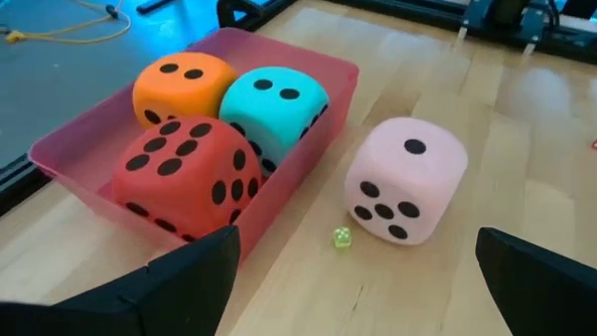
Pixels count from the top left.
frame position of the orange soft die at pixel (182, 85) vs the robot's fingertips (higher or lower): higher
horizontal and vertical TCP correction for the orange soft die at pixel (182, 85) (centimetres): left 13.3 and up 4.1
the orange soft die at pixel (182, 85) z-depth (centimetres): 27.8
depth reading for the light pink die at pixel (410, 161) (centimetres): 23.8
